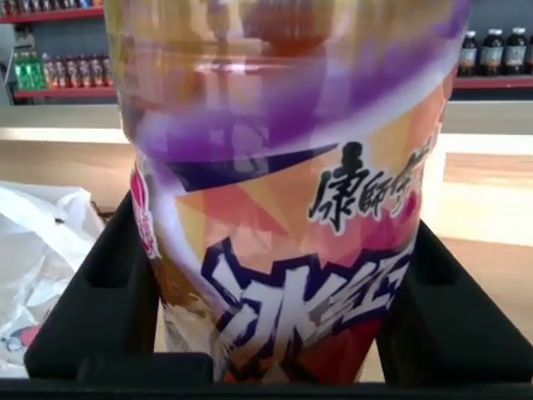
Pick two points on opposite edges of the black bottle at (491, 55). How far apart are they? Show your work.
Physical size ≈ 17.2 cm
Edges: (489, 75), (495, 29)
Size in pixels = sqrt((495 - 489)^2 + (75 - 29)^2) = 46 px
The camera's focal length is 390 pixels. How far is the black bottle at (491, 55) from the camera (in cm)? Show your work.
Depth = focal length * physical size / size in pixels = 390 * 17.2 / 46 = 145.8 cm
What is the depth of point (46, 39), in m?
1.989
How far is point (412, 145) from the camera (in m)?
0.065
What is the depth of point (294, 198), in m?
0.064
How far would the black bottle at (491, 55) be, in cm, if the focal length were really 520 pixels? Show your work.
Depth = focal length * physical size / size in pixels = 520 * 17.2 / 46 = 194.4 cm
